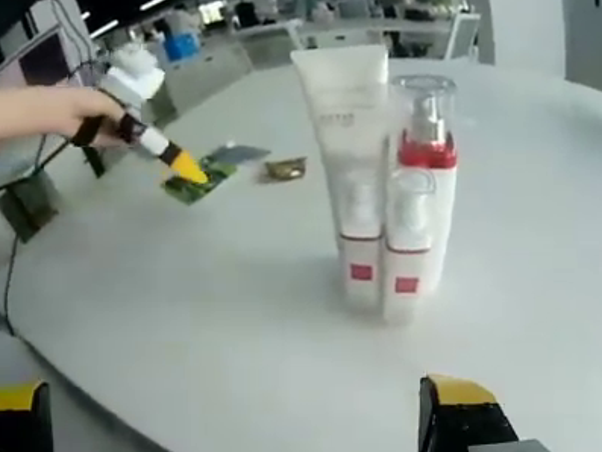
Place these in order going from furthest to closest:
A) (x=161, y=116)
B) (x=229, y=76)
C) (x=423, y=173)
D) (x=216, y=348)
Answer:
(x=161, y=116), (x=229, y=76), (x=216, y=348), (x=423, y=173)

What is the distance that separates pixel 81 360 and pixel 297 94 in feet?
2.403

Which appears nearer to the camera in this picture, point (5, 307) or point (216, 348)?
point (216, 348)

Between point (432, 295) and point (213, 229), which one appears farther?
point (213, 229)

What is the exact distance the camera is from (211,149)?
57.6 centimetres

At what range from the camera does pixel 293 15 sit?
4643 mm

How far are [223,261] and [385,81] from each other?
23.5cm

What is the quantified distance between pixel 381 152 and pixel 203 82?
2871 millimetres

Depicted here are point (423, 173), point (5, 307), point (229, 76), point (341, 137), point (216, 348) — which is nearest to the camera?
point (423, 173)

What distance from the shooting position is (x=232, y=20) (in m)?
4.784

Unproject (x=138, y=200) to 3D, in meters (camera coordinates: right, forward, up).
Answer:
(-0.262, 0.475, 0.044)

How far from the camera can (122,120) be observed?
0.329 m

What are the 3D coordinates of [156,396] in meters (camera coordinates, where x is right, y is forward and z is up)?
(-0.108, 0.208, -0.135)

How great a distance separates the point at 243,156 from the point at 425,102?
1.277 ft

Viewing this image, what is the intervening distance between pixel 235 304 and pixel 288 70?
0.991 metres

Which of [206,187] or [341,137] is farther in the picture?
[206,187]

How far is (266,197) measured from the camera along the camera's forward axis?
0.407 metres

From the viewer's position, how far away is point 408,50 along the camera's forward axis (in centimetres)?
347.1

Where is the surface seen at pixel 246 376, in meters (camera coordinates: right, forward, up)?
(-0.037, 0.219, -0.113)

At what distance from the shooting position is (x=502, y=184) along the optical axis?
35.3 cm

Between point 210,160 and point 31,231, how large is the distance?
1.525m

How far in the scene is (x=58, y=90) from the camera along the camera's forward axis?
0.865 feet

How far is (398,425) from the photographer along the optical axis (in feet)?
0.572
